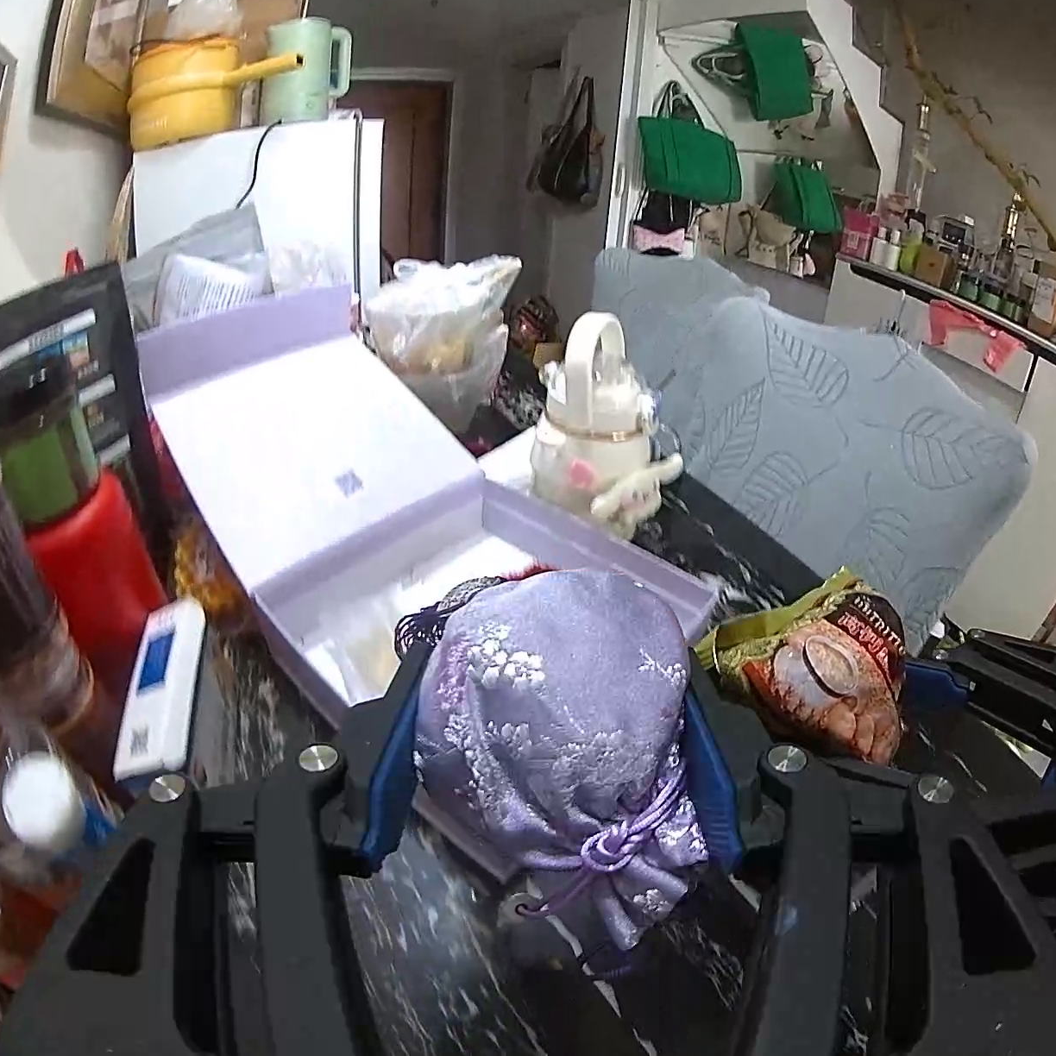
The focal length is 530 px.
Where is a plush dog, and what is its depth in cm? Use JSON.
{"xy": [630, 497], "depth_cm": 39.4}
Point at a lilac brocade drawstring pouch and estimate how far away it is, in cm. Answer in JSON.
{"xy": [558, 712], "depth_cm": 8.6}
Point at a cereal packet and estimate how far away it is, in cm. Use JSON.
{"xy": [817, 677], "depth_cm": 11.6}
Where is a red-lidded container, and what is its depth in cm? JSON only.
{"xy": [92, 574], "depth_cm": 21.0}
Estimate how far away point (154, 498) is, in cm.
34.1
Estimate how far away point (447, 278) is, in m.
0.534
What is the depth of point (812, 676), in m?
0.116
